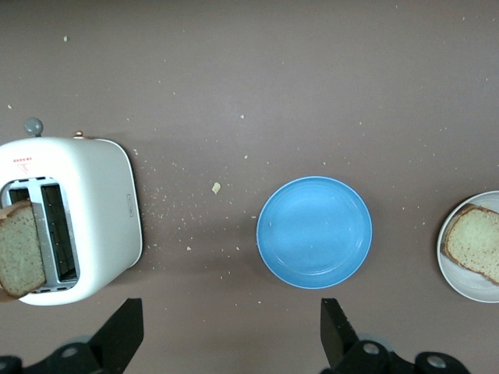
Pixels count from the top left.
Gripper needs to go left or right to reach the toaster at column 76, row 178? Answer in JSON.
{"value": "left"}

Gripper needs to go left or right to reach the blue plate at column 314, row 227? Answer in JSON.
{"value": "right"}

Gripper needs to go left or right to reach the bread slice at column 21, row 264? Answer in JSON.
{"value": "left"}

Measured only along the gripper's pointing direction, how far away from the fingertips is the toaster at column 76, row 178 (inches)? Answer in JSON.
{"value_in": 8.7}

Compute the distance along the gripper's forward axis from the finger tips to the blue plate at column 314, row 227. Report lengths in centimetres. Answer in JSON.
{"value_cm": 37.1}

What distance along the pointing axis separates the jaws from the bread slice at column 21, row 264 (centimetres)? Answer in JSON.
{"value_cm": 19.1}

